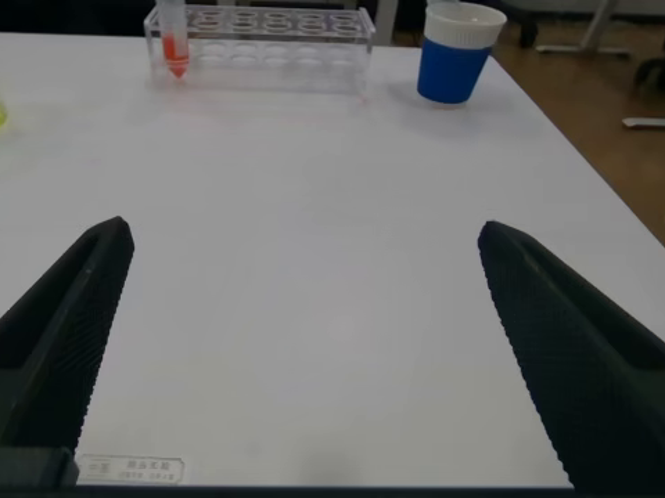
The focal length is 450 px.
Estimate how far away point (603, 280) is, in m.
0.317
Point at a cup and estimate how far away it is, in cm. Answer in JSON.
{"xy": [462, 29], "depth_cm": 42.8}
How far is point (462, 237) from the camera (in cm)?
34.5
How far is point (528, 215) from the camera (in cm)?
36.7
